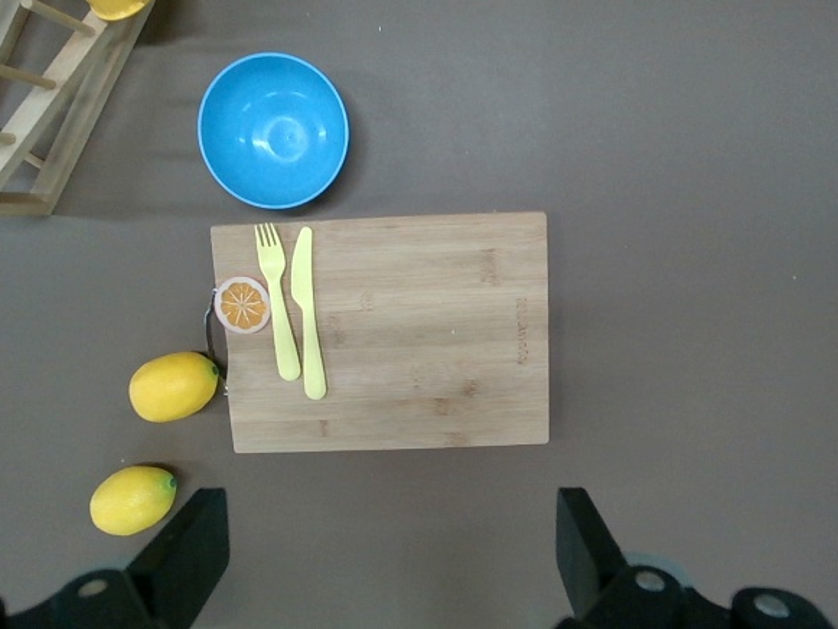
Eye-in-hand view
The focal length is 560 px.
The sideways and vertical offset from the gripper's axis to the blue bowl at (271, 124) is 14.0 cm left and 18.6 cm up.
Along the tool axis, the cutting board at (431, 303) sits beyond the tool tip by 39.5 cm.
From the end effector fingertips to the yellow plastic knife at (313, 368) it is 41.4 cm.
The Euclidean distance from the gripper fingertips to the orange-slice disc is 43.1 cm.
